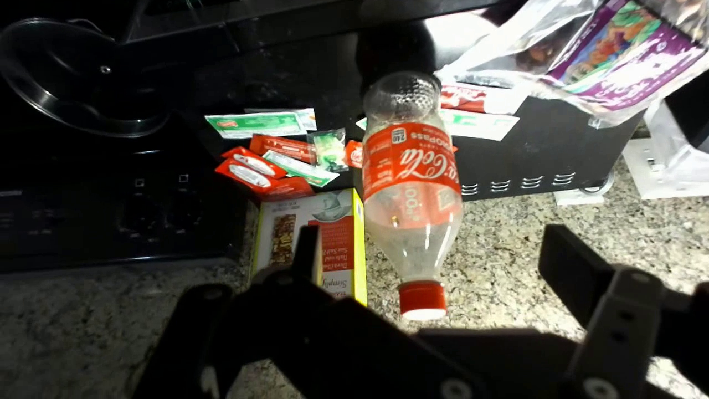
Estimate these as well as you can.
How wide is the bottle at 410,170 from the gripper's point of view, in mm? Digits only. 67
The bottle at 410,170 — how long is it, in mm? Digits only. 184
Compare the bottle at 410,170 with the snack-bar box at 330,209: which one is closer to the camera? bottle
